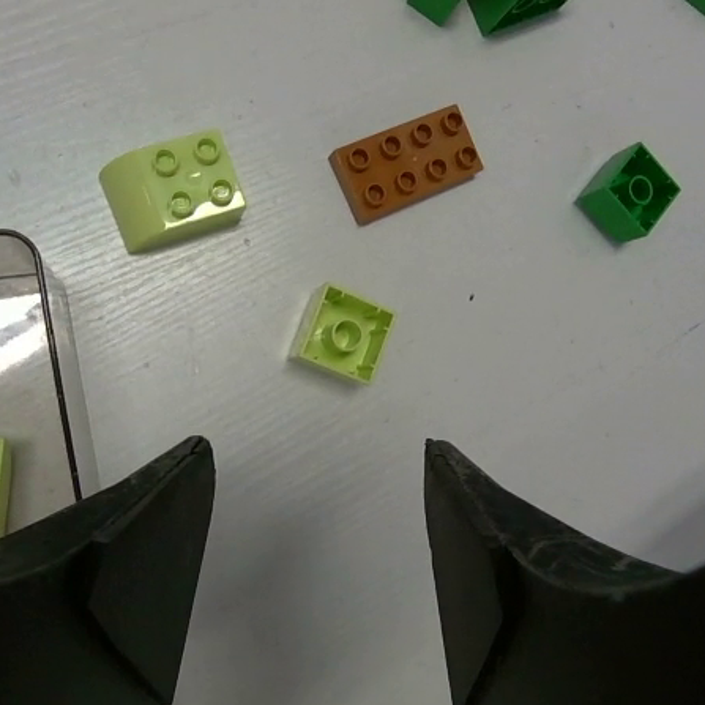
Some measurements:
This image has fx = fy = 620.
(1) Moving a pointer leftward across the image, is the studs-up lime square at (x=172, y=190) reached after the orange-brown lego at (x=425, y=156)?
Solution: yes
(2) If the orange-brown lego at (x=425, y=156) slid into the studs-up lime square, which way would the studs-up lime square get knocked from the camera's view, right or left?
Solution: left
